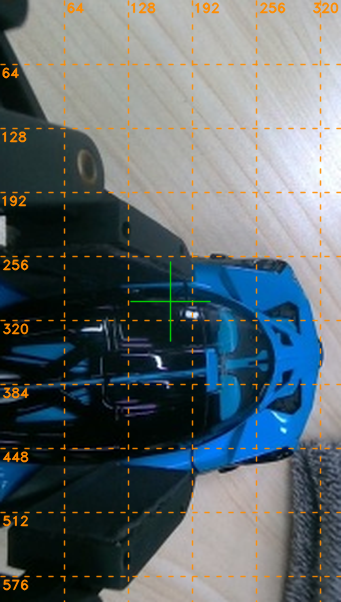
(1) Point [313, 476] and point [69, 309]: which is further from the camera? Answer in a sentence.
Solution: Seen from the camera, of point [313, 476] and point [69, 309] the further one is point [313, 476].
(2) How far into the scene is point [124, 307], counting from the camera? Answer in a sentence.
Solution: The distance between the camera and point [124, 307] comes out to 8.8 centimeters.
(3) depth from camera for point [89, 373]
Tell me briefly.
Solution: The z-distance from the camera to point [89, 373] is 9.5 centimeters.
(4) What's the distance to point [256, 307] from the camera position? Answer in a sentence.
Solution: The distance between the camera and point [256, 307] comes out to 13.2 centimeters.
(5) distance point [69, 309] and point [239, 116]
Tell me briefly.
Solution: From point [69, 309] to point [239, 116] it is 11.7 centimeters.
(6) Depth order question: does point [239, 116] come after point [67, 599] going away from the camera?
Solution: yes
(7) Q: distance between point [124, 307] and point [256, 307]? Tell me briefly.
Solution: Point [124, 307] and point [256, 307] are 5.8 centimeters apart.
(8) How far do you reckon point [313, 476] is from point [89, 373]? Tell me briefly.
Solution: The estimated distance from point [89, 373] to point [313, 476] is 11.3 centimeters.
